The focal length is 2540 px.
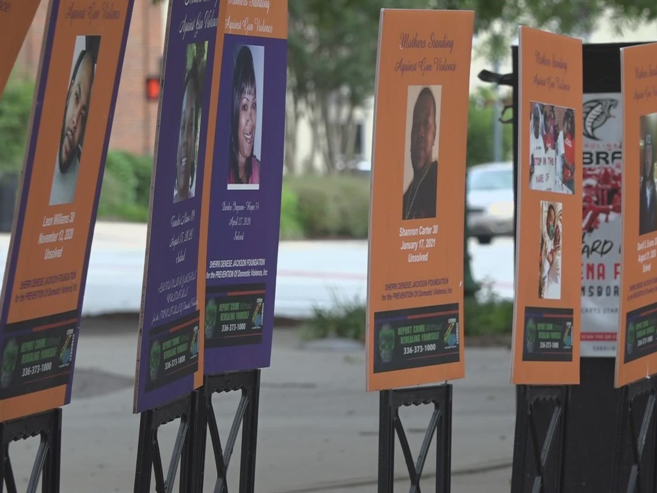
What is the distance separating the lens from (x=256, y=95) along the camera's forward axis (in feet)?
33.4

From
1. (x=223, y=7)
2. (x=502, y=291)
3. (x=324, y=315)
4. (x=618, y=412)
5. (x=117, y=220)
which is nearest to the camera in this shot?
(x=223, y=7)

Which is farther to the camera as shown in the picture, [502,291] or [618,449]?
[502,291]

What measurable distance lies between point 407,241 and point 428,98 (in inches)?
22.5

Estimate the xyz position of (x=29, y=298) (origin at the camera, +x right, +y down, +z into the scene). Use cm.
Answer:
(-88, 15, 750)

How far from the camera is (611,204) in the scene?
11.9m

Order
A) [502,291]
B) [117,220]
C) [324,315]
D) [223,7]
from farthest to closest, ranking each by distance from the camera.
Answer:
[117,220]
[502,291]
[324,315]
[223,7]

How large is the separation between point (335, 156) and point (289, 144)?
286 cm

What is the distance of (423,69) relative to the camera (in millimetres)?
9760

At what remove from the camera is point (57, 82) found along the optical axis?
24.4ft

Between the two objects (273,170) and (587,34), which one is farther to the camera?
(587,34)

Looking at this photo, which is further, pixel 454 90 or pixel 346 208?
pixel 346 208

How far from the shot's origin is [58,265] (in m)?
7.76

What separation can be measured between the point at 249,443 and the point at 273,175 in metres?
1.10

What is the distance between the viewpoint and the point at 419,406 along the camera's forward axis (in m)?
19.0

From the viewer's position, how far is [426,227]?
9.84 m

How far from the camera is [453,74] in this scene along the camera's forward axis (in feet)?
32.7

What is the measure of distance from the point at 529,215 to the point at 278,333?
1748 cm

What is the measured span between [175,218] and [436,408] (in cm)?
192

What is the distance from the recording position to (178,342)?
8.86 m

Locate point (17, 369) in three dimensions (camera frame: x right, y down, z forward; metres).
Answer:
(-0.92, 0.37, 7.53)

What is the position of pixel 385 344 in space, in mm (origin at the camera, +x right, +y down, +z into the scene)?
(215, 371, 9634)

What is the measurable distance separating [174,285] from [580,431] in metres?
3.66
